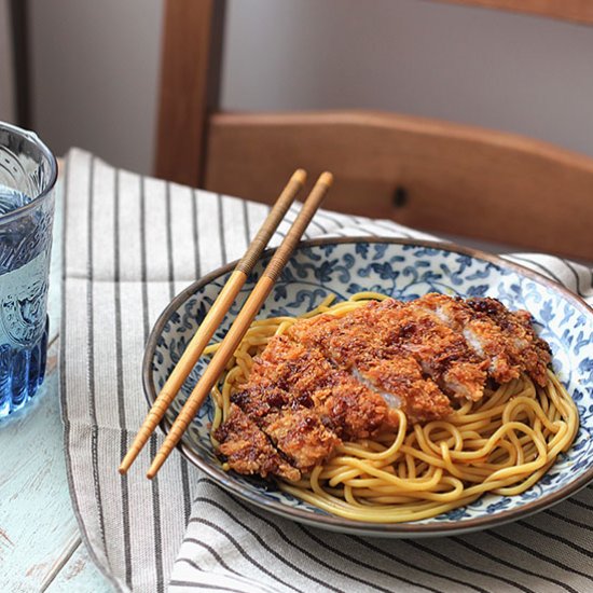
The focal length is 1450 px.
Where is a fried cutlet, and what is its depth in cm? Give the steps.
Position in the image: (370, 377)
Endpoints: (215, 436), (528, 319)
Span in the image = √((528 − 215)² + (436 − 319)²) = 334 px
True span ≈ 16.0 cm
Depth = focal length × true span ÷ span in the image = 1450 × 16.0 ÷ 334 = 69.5 cm
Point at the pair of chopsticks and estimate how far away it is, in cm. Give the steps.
Position in the image: (219, 316)
Endpoints: (122, 473), (322, 174)
Span in the image = √((322 − 122)² + (473 − 174)²) = 360 px
True span ≈ 17.8 cm
Depth = focal length × true span ÷ span in the image = 1450 × 17.8 ÷ 360 = 71.7 cm
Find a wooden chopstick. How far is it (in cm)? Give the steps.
Position in the image: (242, 321)
Endpoints: (149, 477), (330, 175)
Span in the image = √((330 − 149)² + (477 − 175)²) = 352 px
True span ≈ 17.4 cm
Depth = focal length × true span ÷ span in the image = 1450 × 17.4 ÷ 352 = 71.7 cm
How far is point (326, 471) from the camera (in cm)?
67.2
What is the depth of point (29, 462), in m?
0.71
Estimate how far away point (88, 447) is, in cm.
71.4
